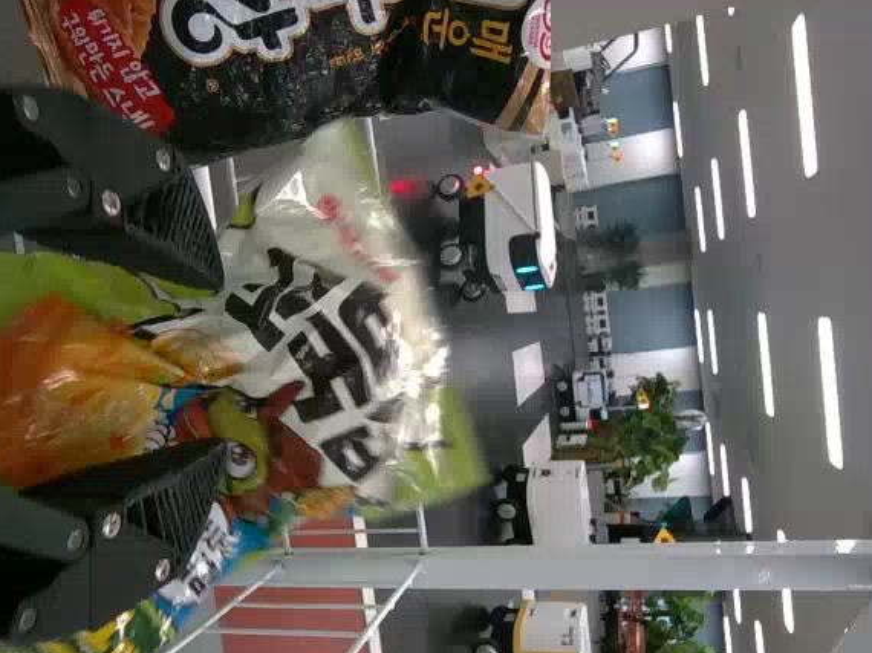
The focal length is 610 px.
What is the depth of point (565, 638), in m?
3.765
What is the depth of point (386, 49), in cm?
23.5
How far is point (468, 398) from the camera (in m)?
4.034
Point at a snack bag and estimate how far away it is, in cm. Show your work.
Pixel: (222, 74)
Edges: (49, 78), (548, 78)
Apparent size = 548 - 49 = 499 px
Real size ~ 18.7 cm
Distance = focal length * real size / apparent size = 610 * 18.7 / 499 = 22.9 cm
